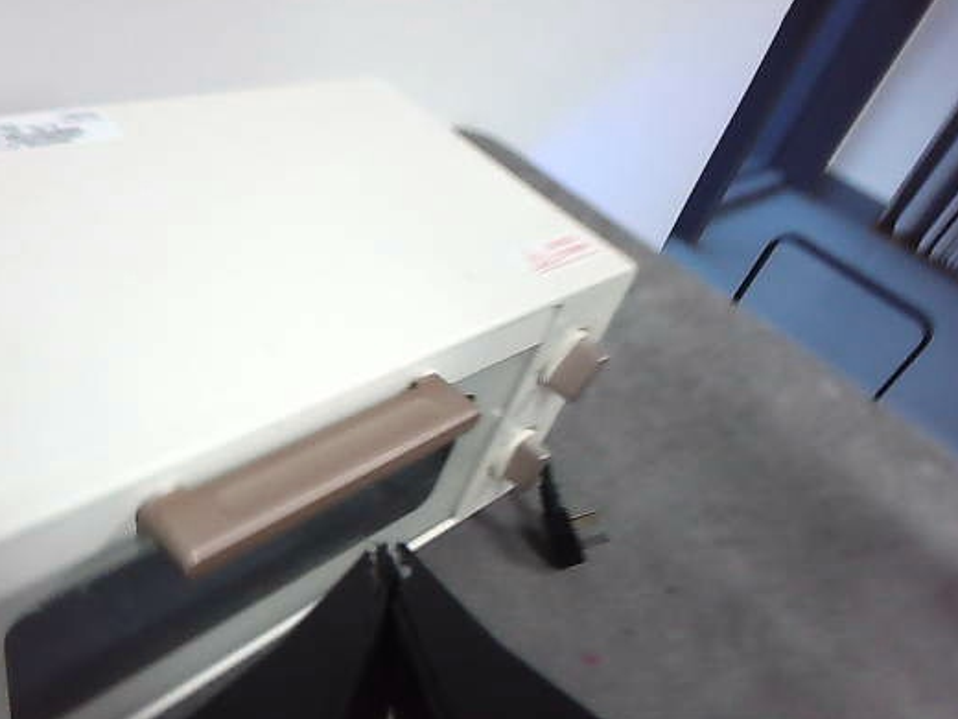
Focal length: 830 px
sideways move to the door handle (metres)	left 0.028
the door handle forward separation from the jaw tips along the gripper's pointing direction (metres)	0.163
